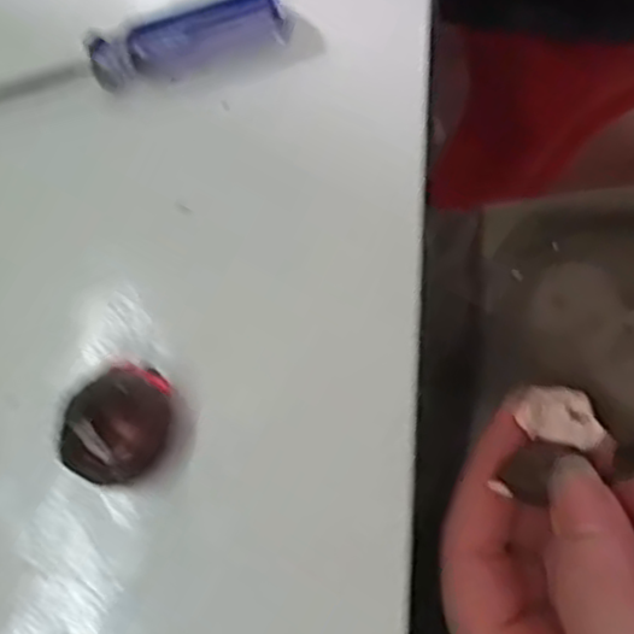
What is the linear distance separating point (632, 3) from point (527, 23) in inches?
2.44

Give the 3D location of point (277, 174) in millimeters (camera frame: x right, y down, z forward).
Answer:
(-10, -37, 219)

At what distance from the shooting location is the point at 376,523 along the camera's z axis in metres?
0.202

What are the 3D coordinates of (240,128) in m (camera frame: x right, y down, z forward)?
(-0.020, -0.050, 0.220)

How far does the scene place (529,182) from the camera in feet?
2.321

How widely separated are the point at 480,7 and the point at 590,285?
0.260 m

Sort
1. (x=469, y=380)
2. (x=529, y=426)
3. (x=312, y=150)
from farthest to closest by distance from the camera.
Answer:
(x=469, y=380) → (x=529, y=426) → (x=312, y=150)

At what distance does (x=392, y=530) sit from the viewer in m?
0.202

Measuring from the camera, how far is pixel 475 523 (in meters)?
0.249

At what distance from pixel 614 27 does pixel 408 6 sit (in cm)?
37.6

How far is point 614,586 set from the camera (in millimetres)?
209

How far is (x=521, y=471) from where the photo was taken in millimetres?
241

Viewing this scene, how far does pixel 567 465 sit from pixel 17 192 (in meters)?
0.158

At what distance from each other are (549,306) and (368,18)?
0.497ft

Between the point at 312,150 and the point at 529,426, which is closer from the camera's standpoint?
the point at 312,150

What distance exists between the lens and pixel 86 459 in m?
0.188

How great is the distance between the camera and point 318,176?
219 mm

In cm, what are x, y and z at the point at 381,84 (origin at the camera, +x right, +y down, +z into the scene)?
(1.7, -6.1, 22.3)

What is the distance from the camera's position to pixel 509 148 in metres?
0.695

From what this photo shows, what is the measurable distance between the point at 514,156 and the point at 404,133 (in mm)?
502

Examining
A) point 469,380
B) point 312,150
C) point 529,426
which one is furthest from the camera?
point 469,380
